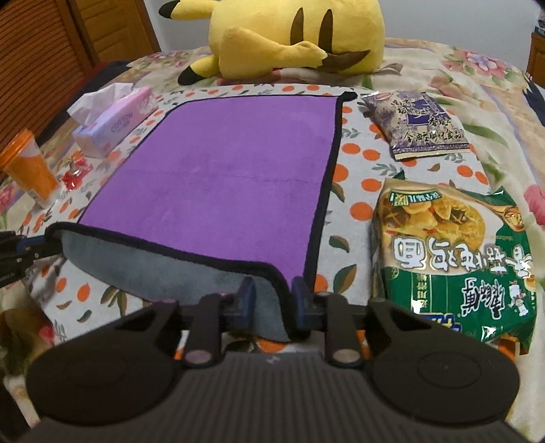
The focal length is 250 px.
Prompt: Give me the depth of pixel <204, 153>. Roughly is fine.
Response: 12 inches

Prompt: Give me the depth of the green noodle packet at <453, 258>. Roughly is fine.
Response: 5 inches

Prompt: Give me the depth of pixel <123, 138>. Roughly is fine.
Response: 15 inches

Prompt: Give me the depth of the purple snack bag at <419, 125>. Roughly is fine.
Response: 10 inches

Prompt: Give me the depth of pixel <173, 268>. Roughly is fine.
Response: 7 inches

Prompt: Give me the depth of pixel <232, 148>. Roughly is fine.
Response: 12 inches

